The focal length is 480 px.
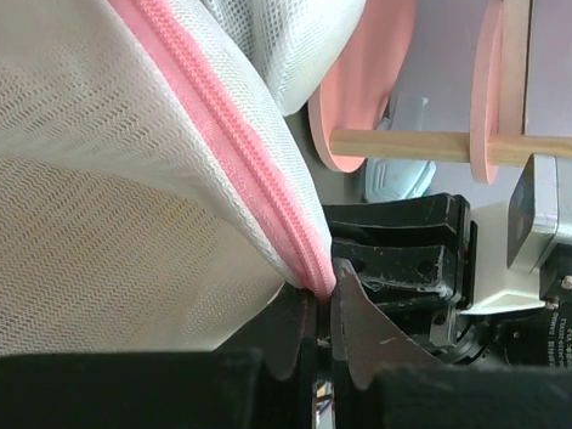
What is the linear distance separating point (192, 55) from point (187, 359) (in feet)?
0.26

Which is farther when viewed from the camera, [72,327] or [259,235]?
[72,327]

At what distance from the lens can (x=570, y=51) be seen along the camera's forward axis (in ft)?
2.23

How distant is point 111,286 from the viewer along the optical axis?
0.470 ft

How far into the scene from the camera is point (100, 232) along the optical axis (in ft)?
0.46

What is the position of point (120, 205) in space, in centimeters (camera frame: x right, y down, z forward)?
(-4.6, -0.2, 13.7)

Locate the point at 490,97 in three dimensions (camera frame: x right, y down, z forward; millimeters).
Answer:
(190, -109, 427)

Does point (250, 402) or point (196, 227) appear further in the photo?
point (196, 227)

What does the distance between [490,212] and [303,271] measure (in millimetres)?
160

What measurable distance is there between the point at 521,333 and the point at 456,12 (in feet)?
2.19

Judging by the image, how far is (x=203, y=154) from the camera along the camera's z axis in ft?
0.35

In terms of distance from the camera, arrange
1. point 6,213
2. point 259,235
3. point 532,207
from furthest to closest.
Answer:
point 532,207
point 6,213
point 259,235

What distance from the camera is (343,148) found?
0.52m

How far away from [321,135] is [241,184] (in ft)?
1.35

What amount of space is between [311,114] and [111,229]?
1.261ft

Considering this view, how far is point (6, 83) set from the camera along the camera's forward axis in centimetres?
12.0

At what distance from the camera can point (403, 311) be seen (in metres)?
0.22

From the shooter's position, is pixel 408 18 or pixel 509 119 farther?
pixel 408 18

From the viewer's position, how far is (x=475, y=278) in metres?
0.22

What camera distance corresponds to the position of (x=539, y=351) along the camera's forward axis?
0.767 feet

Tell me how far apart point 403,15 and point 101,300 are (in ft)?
2.22

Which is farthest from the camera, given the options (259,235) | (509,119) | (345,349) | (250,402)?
(509,119)

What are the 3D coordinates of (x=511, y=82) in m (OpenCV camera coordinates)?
(0.226, -0.133, 0.456)
